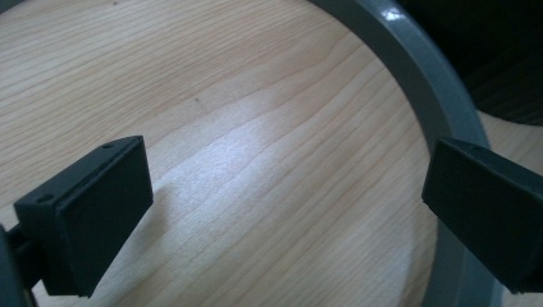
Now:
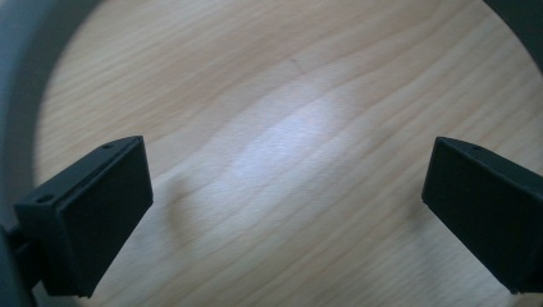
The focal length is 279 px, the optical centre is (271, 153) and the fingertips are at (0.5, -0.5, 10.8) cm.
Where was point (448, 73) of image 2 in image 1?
[341, 111]
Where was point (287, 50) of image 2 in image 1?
[191, 89]
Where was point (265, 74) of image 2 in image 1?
[167, 114]
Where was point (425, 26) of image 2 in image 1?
[321, 67]
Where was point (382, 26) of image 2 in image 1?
[282, 66]
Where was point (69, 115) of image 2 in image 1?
out of view
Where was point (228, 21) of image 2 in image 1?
[129, 58]
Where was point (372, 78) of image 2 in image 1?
[273, 116]
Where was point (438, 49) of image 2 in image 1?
[332, 88]
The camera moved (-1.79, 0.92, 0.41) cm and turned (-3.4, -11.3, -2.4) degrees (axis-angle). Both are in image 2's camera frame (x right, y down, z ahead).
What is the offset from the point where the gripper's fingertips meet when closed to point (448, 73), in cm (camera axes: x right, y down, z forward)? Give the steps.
In image 1: (341, 111)
Lens distortion: small
With the camera's turn undone = (341, 111) rotated by (3.4, 11.3, 2.4) degrees = (407, 94)
Disparity in x = 407 − 448 = -41 px
Pixels from centre = 407 − 271 = 136 px
Depth = (focal length × move right − pixels from centre × move ahead) / disparity = (279 × (-1.79) − 136 × 0.41) / (-41) = (-499.41 − 55.76) / (-41) = -555.17 / (-41) = 13.5 cm
Right of the camera = (x − centre x) × depth / focal length = (448 − 271) × 13.5 / 279 = 8.6 cm
Down from the camera = (y − centre y) × depth / focal length = (73 − 153) × 13.5 / 279 = -3.9 cm
From the fingertips = (right, down, depth) − fingertips = (8.6, -3.9, 13.5) − (0.5, -0.5, 10.8) = (8.1, -3.4, 2.7) cm
Between the fingers? no
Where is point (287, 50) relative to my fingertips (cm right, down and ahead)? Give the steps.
In image 1: (191, 89)
Lens distortion: small
With the camera's turn undone = (191, 89) rotated by (3.4, 11.3, 2.4) degrees = (250, 72)
Disparity in x = 250 − 287 = -37 px
Pixels from centre = 250 − 271 = -21 px
Depth = (focal length × move right − pixels from centre × move ahead) / disparity = (279 × (-1.79) − (-21) × 0.41) / (-37) = (-499.41 − (-8.61)) / (-37) = -490.8 / (-37) = 13.3 cm
Right of the camera = (x − centre x) × depth / focal length = (287 − 271) × 13.3 / 279 = 0.8 cm
Down from the camera = (y − centre y) × depth / focal length = (50 − 153) × 13.3 / 279 = -4.9 cm
From the fingertips = (right, down, depth) − fingertips = (0.8, -4.9, 13.3) − (0.5, -0.5, 10.8) = (0.3, -4.4, 2.5) cm
Between the fingers? no
